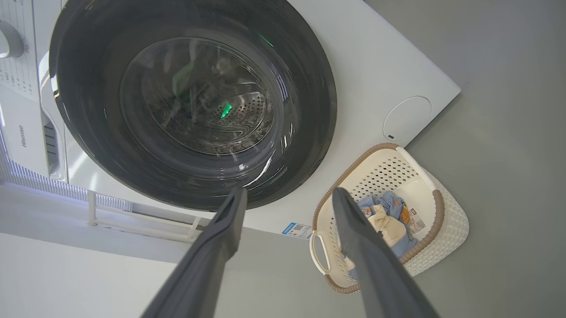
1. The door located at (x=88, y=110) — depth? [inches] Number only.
13.4
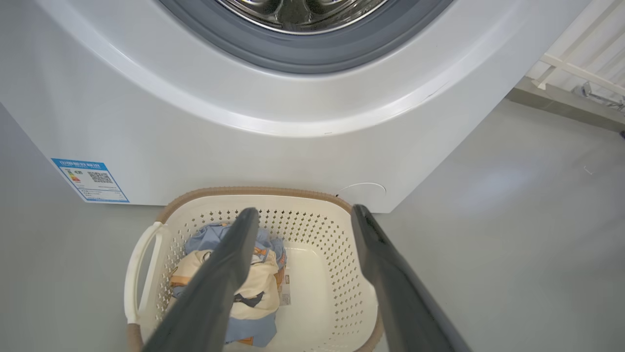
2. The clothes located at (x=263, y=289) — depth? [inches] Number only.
12.2
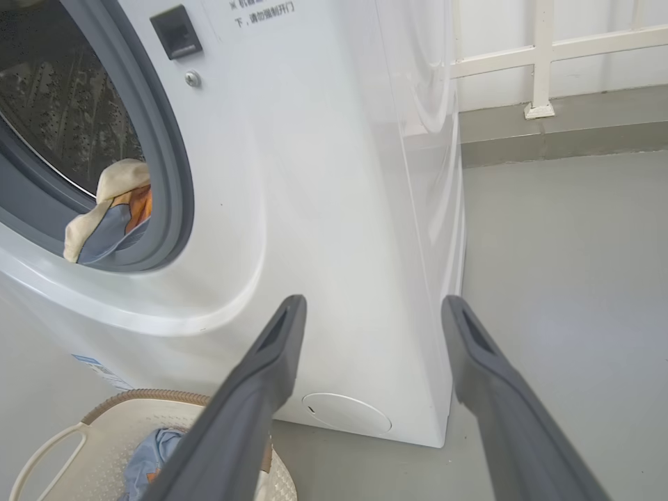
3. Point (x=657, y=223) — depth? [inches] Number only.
20.5
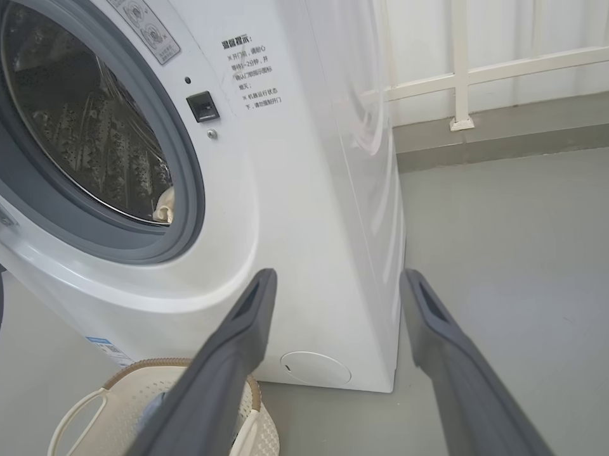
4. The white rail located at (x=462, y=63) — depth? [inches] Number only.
30.6
